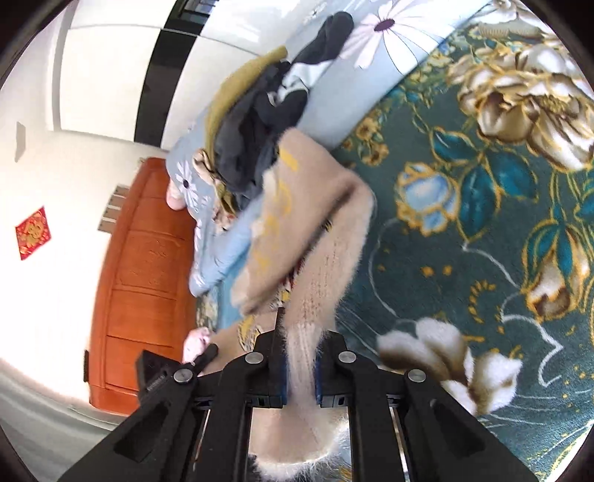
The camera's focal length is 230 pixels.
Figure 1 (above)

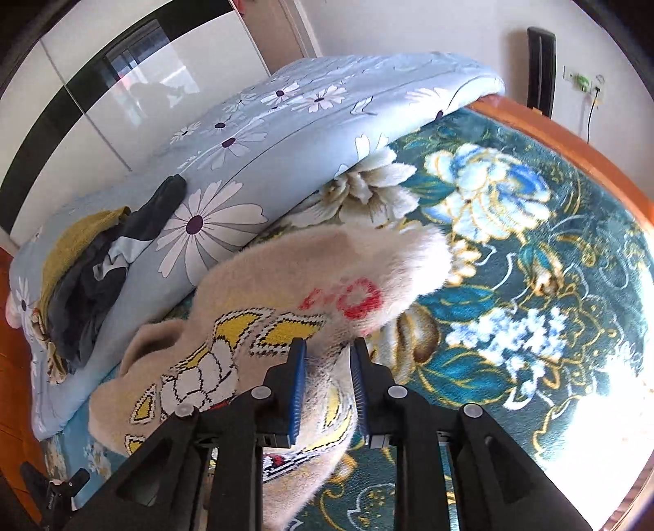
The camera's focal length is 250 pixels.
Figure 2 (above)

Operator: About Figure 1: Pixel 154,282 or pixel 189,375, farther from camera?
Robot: Pixel 154,282, I'd say.
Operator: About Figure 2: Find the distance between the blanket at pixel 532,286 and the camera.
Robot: The blanket at pixel 532,286 sits about 19.3cm away.
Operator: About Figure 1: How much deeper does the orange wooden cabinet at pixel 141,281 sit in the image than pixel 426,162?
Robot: Something like 84.5cm.
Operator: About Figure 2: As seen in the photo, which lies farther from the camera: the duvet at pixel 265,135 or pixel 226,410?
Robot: The duvet at pixel 265,135 is the more distant one.
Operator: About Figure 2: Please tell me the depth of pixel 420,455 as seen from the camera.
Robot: About 5.1cm from the camera.
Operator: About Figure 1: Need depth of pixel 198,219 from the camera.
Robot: 103.4cm or so.
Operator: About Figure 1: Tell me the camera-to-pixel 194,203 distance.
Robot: Estimated at 106.1cm.
